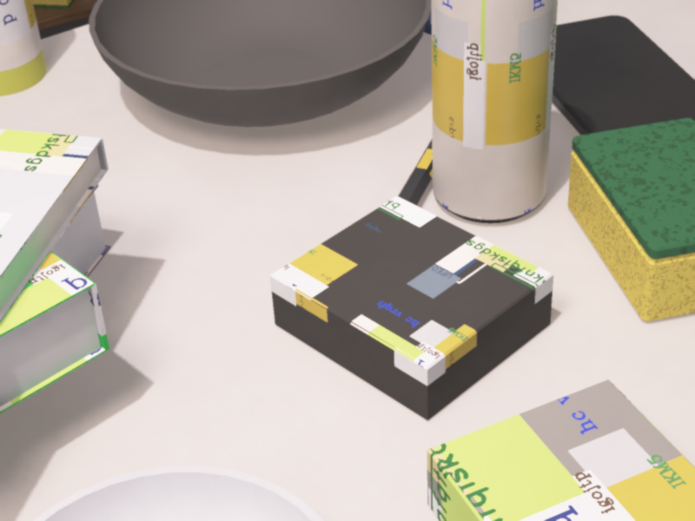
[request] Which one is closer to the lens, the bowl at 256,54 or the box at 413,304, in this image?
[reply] The box is closer.
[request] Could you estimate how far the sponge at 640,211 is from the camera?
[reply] About 50.8 centimeters.
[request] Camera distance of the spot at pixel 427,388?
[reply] It's about 46.2 centimeters away.
